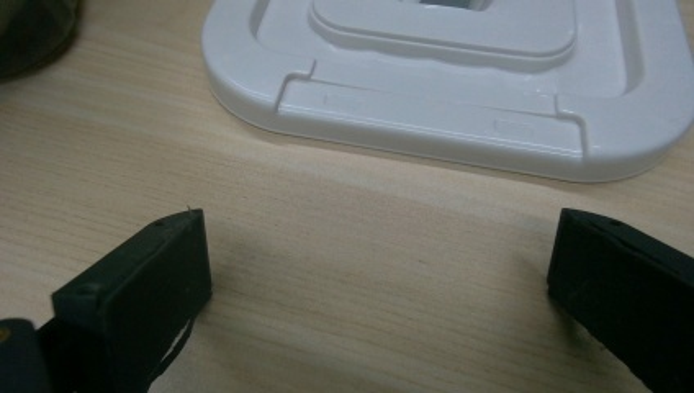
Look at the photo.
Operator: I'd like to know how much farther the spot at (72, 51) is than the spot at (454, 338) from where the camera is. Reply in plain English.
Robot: It's 4.8 cm farther away.
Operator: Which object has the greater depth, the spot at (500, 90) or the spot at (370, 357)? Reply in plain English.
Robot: The spot at (500, 90) is more distant.
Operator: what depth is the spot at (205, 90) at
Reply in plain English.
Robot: Depth: 13.1 cm.
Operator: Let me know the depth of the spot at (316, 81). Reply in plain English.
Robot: 11.9 cm or so.
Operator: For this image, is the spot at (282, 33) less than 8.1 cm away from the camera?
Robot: nope
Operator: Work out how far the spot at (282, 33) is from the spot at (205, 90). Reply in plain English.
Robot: Approximately 3.7 cm.
